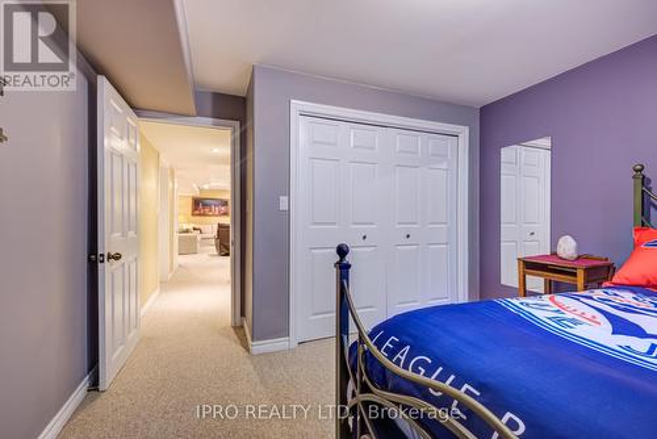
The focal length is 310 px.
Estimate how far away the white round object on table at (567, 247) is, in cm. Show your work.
Opposite edges: (567, 234), (567, 260)
True size: about 20.1 cm
Size in the image = 260 - 234 = 26 px
Distance from the camera = focal length * true size / size in the image = 310 * 20.1 / 26 = 239.7 cm
